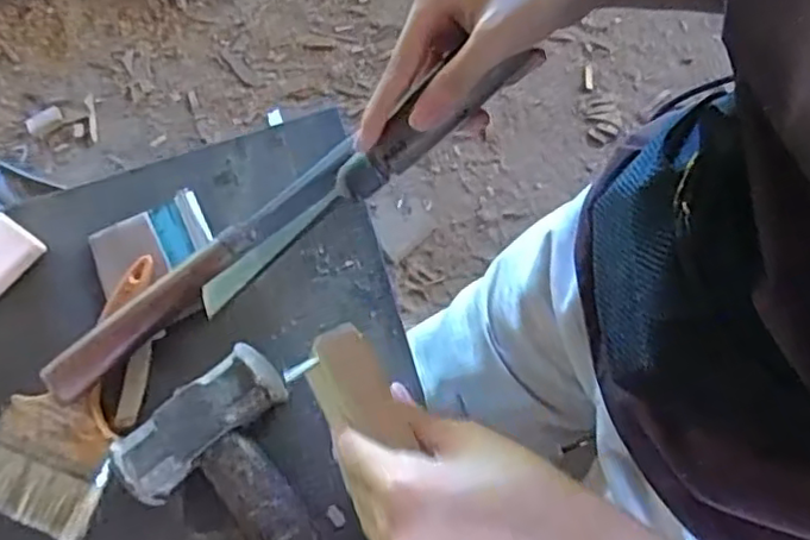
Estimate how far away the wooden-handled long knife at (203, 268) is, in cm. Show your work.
Edges: (48, 392), (353, 146)
Real size across the line of sight ~ 28.3 cm
Size in the image = sqrt((353 - 48)**2 + (392 - 146)**2) = 392 px
Focal length ~ 730 px
Depth = focal length * real size / size in the image = 730 * 28.3 / 392 = 52.7 cm
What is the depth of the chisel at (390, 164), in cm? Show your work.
Edges: (203, 307), (531, 49)
Real size across the line of sight ~ 23.1 cm
Size in the image = sqrt((531 - 203)**2 + (307 - 49)**2) = 417 px
Depth = focal length * real size / size in the image = 730 * 23.1 / 417 = 40.4 cm
